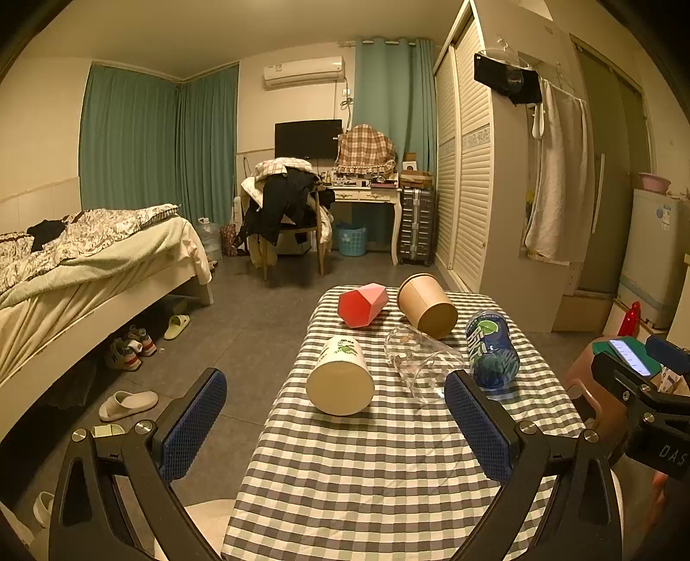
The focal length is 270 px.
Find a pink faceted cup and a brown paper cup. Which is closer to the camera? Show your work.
Pink faceted cup: pixel (362, 304), depth ≈ 42.4 cm
Brown paper cup: pixel (426, 306), depth ≈ 38.2 cm
Depths: 38.2 < 42.4
Answer: brown paper cup
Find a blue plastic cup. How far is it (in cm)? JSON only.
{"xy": [492, 350], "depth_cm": 27.9}
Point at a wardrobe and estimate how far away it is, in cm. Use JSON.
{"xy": [469, 172], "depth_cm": 148.2}
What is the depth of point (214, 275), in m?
2.182
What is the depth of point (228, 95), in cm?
240.2
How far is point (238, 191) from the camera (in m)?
2.911
